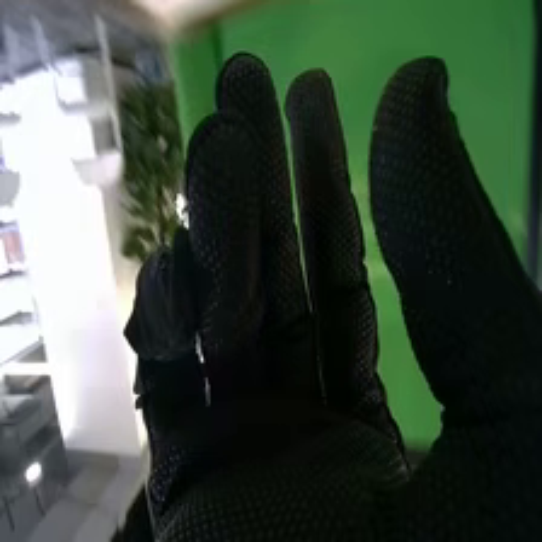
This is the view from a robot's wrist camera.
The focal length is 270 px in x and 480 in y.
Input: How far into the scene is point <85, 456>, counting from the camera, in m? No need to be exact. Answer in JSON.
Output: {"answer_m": 3.00}
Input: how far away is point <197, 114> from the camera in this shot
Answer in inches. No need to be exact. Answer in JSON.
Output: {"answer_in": 53}
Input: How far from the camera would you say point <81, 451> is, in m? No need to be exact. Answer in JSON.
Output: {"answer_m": 2.93}
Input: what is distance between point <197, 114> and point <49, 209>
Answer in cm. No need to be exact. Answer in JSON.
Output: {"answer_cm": 212}
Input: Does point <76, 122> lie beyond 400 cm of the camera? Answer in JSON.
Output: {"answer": false}
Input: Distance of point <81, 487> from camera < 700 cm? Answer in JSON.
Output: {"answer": true}
